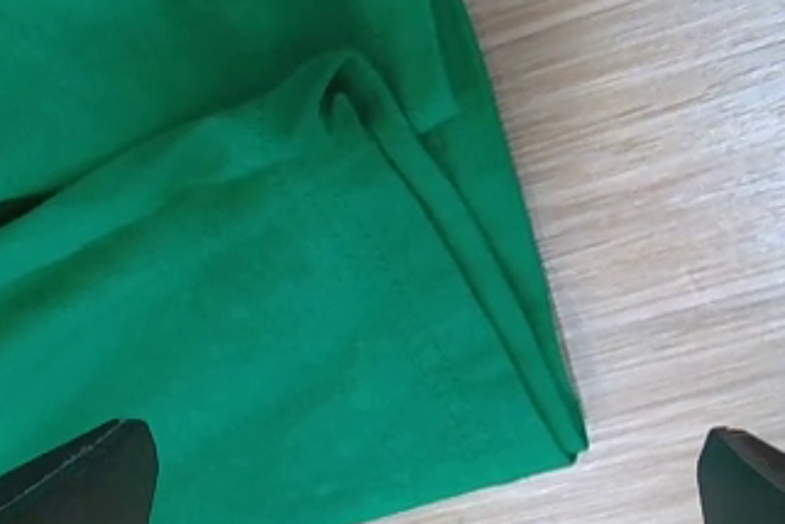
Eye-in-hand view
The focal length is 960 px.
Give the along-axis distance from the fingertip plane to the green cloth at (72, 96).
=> 9.0 cm.
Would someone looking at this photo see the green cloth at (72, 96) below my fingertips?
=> No.
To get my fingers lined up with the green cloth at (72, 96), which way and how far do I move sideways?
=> 7.7 cm to the left.
